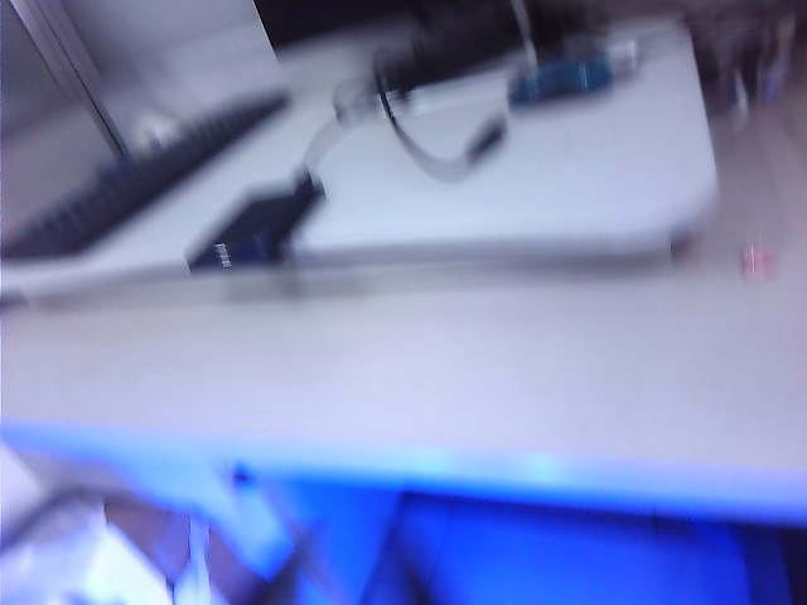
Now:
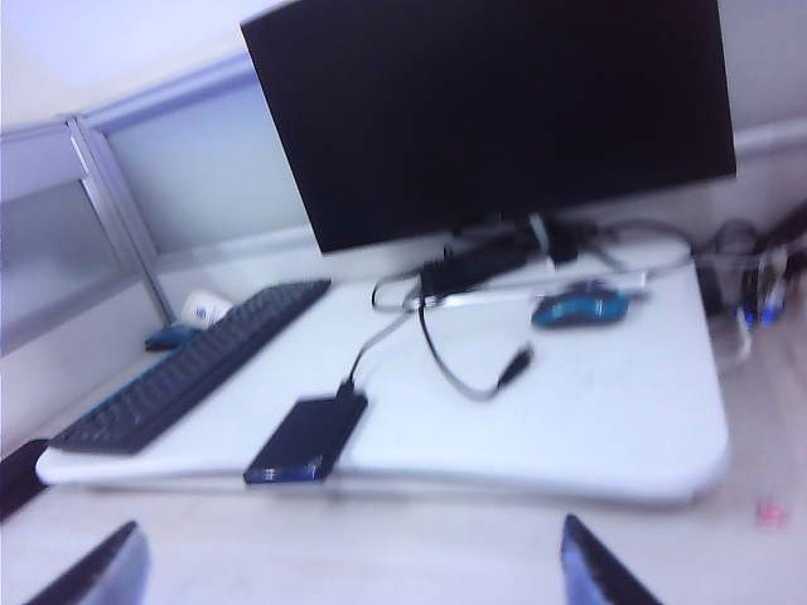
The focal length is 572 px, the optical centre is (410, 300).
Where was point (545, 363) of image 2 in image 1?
[521, 141]
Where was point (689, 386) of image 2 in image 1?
[678, 139]
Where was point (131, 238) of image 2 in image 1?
[65, 56]
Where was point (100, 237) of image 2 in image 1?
[30, 55]
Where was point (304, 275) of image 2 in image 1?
[259, 86]
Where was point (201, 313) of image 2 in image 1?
[154, 142]
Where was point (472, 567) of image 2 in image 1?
[436, 338]
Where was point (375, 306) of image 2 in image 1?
[337, 112]
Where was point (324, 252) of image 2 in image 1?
[277, 49]
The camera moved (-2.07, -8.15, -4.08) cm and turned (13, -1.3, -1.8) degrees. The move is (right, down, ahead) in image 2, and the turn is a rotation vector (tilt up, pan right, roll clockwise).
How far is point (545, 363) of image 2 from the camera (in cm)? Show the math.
In image 1: (521, 141)
Lens distortion: small
Corrected for the turn = (521, 141) rotated by (-13, 1.3, 1.8) degrees = (533, 278)
Shift in y = 278 - 363 = -85 px
Pixels from centre = 278 - 300 = -22 px
Depth = (focal length * move down - pixels from centre * move ahead) / shift = (572 * (-8.15) - (-22) * (-4.08)) / (-85) = (-4661.8 - 89.76) / (-85) = -4751.56 / (-85) = 55.9 cm
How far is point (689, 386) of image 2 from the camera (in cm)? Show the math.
In image 1: (678, 139)
Lens distortion: small
Corrected for the turn = (678, 139) rotated by (-13, 1.3, 1.8) degrees = (687, 280)
Shift in y = 280 - 386 = -106 px
Pixels from centre = 280 - 300 = -20 px
Depth = (focal length * move down - pixels from centre * move ahead) / shift = (572 * (-8.15) - (-20) * (-4.08)) / (-106) = (-4661.8 - 81.6) / (-106) = -4743.4 / (-106) = 44.7 cm
